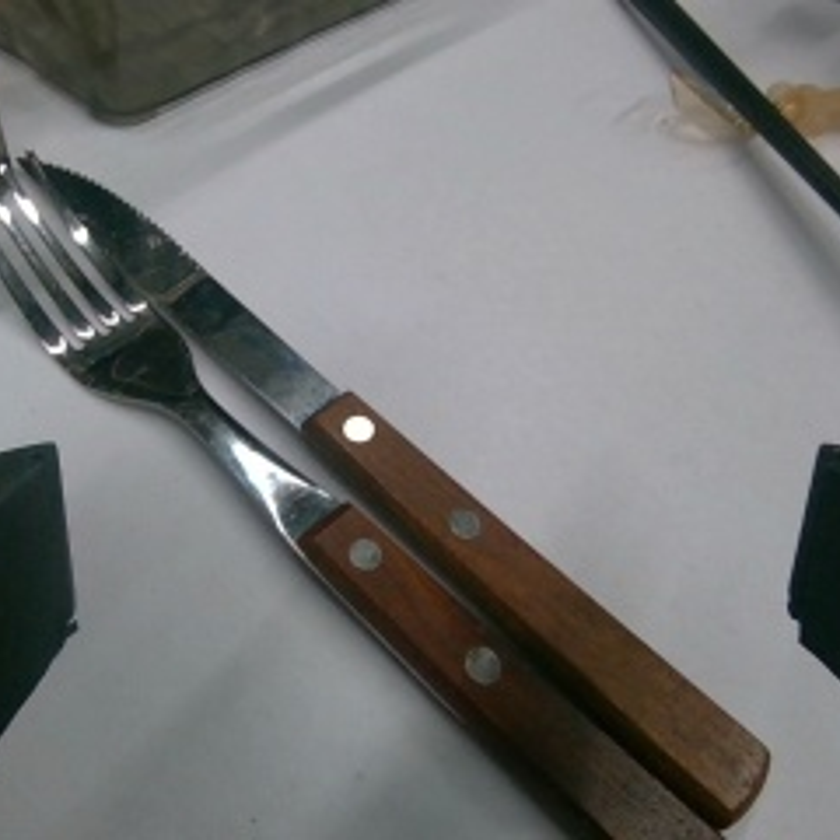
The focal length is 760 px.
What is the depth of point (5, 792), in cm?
11.1
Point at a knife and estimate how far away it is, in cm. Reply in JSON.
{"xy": [652, 708], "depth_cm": 12.1}
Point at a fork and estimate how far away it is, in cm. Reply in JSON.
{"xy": [106, 334], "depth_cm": 16.1}
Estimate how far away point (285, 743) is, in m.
0.121
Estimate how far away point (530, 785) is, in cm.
12.1
